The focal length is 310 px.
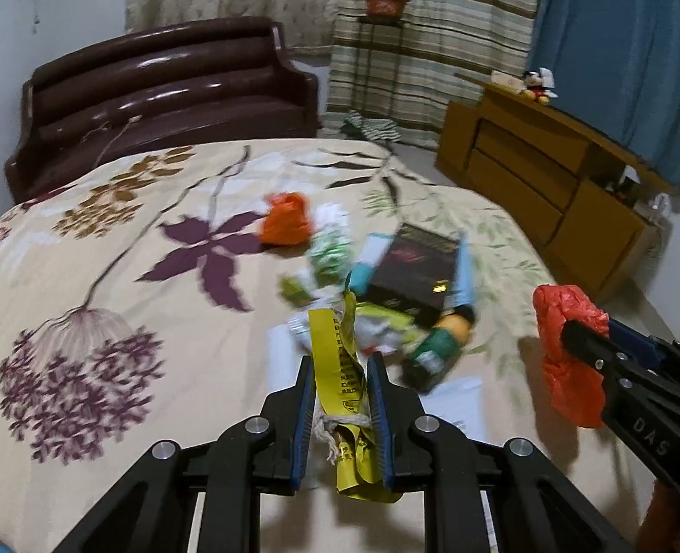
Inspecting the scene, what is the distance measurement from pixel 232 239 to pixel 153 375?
0.443 ft

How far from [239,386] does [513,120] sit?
61.99 inches

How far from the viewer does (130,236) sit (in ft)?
0.822

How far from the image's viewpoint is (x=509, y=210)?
4.563 ft

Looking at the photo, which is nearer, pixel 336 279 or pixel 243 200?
pixel 336 279

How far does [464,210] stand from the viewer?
33.2 centimetres

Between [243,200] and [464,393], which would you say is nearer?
[464,393]

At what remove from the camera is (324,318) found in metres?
0.129

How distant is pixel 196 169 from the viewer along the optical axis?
1.287ft

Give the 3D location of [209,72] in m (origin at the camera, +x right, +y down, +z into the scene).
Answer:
(-0.873, -1.380, 1.620)

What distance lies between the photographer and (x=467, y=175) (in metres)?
1.641

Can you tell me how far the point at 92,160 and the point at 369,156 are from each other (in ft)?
4.766

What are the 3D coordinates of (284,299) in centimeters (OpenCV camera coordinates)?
(-3.8, 1.6, 21.3)

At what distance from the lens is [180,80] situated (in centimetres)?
154.0

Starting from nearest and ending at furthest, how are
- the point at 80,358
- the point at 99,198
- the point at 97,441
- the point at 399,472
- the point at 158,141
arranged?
the point at 399,472 < the point at 97,441 < the point at 80,358 < the point at 99,198 < the point at 158,141

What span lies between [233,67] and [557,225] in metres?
2.158

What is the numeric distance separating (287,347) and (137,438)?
0.108 m

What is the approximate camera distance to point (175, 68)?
1.464 metres

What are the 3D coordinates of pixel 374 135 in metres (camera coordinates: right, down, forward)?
(0.221, -0.920, 1.873)

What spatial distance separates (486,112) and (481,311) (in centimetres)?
155.7

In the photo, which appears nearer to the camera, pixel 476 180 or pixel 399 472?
pixel 399 472

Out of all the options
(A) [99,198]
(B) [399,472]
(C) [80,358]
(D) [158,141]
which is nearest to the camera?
(B) [399,472]

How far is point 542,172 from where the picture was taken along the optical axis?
3.706 feet
